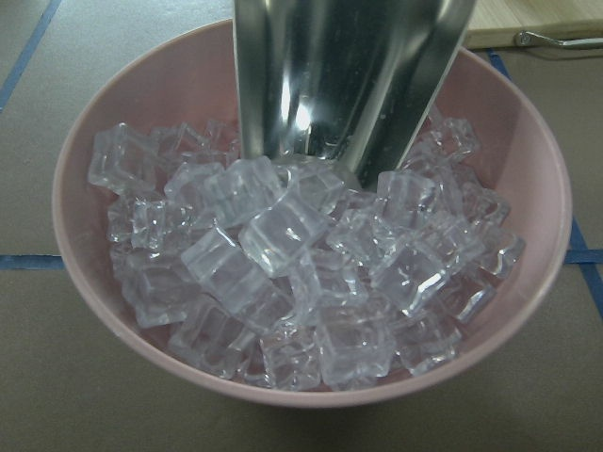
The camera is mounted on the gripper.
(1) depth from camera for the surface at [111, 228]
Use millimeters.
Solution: ~195 mm
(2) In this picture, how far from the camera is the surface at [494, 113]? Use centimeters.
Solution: ~21.3 cm
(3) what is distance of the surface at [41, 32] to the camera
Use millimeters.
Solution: ~394 mm
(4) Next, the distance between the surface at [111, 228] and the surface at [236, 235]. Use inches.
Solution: ~2.2 in
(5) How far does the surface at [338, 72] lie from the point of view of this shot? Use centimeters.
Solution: ~20.3 cm
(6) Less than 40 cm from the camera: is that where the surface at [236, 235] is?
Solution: yes
